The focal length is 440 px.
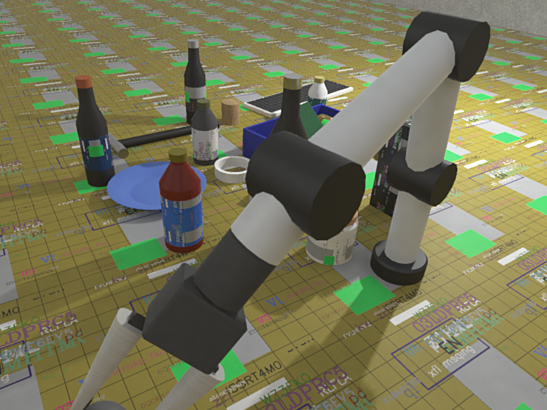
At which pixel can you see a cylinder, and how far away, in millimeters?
[230, 112], 1259 millimeters

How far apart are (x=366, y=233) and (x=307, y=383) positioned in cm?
36.8

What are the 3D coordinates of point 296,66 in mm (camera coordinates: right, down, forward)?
(100, -595, 1872)

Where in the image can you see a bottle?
(193, 80)

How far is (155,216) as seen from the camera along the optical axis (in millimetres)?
868

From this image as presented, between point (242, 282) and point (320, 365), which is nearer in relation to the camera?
point (242, 282)

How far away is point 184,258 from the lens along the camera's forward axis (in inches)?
30.07

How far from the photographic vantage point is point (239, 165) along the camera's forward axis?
106.3 cm

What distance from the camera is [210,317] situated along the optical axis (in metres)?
0.370

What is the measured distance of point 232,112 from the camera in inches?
49.60

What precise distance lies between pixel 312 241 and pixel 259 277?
390 millimetres

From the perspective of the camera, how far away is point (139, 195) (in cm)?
92.5

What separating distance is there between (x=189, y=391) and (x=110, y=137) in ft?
2.800

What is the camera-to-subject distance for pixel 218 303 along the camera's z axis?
1.209 ft

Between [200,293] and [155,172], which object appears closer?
[200,293]

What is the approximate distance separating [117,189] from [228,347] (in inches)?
24.92

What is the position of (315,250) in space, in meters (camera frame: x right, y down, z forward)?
(0.072, 0.080, 0.757)

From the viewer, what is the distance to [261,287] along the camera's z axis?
71.2 centimetres

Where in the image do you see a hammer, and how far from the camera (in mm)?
(146,139), 1130 mm
